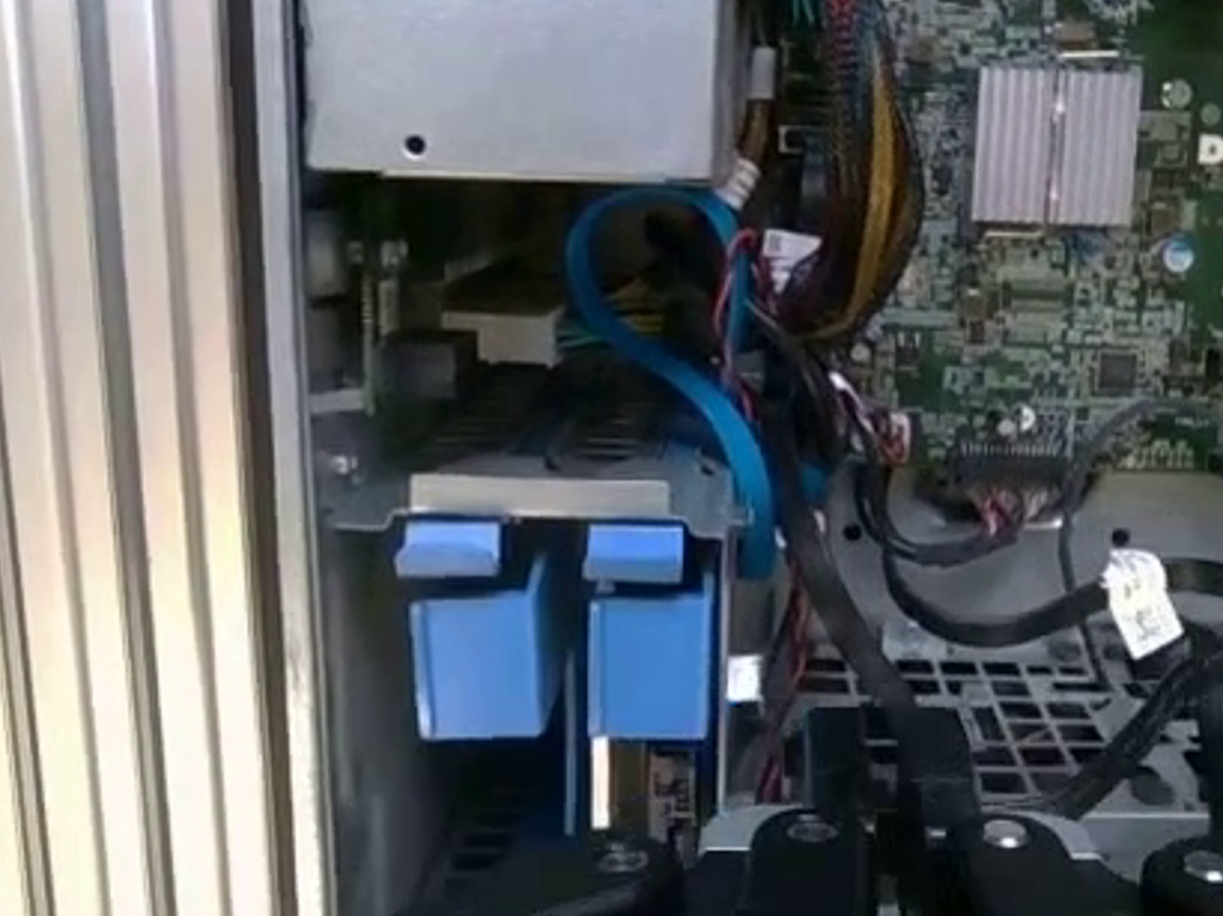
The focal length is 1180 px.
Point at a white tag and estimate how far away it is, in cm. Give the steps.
Position in the image: (1132, 580)
Endpoints: (1126, 549), (1155, 650)
Span in pixels = sqrt((1155 - 1126)^2 + (650 - 549)^2) = 105 px
True span ≈ 2.1 cm
Depth = focal length * true span / span in pixels = 1180 * 2.1 / 105 = 23.6 cm
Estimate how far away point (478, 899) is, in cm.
10.2
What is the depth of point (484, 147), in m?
0.18
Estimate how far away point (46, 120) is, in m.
0.34
